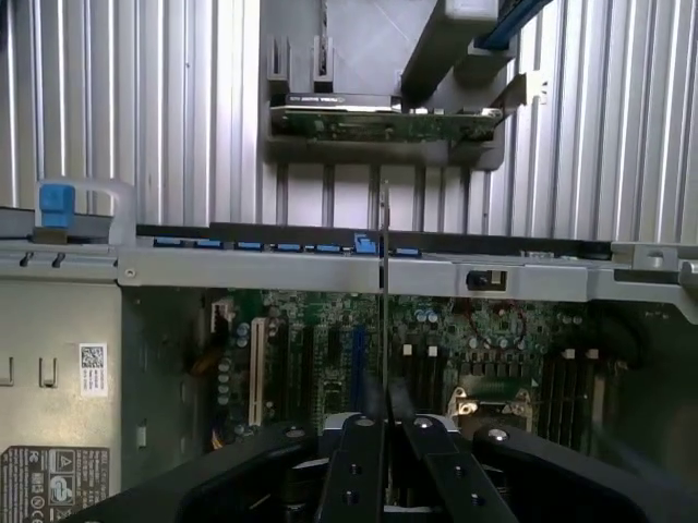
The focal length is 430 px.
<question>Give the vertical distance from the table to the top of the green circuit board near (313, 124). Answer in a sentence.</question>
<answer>It reaches 80 mm.</answer>
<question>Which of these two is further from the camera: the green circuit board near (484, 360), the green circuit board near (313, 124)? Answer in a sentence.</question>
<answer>My answer is the green circuit board near (484, 360).</answer>
